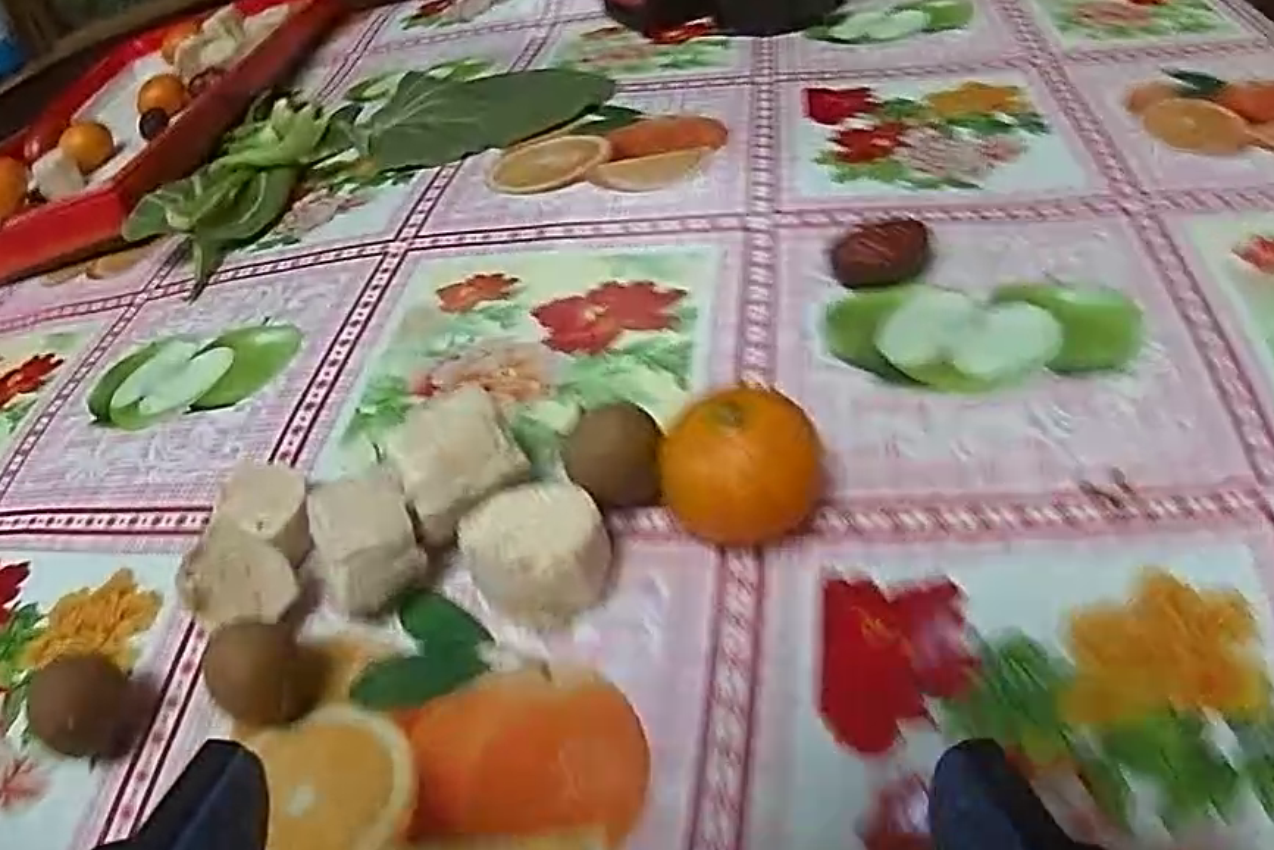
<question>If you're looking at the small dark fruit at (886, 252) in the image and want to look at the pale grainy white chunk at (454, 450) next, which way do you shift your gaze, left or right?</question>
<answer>left</answer>
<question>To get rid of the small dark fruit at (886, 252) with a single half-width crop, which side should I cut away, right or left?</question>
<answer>right</answer>
